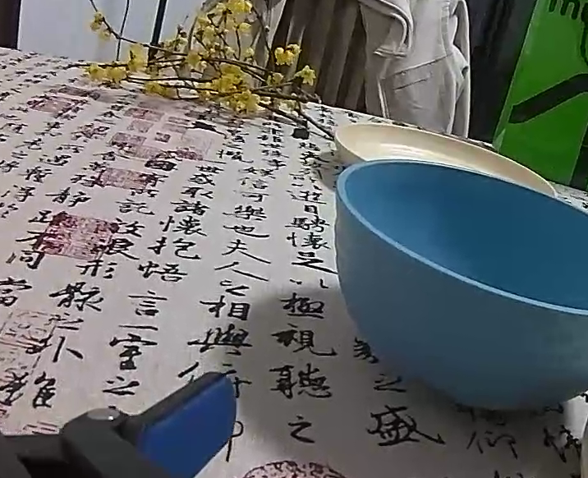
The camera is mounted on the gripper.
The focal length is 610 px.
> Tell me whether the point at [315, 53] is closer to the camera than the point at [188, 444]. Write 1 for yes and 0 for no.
0
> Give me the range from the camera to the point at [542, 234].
30.9 cm
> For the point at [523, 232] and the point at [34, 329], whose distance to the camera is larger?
the point at [523, 232]
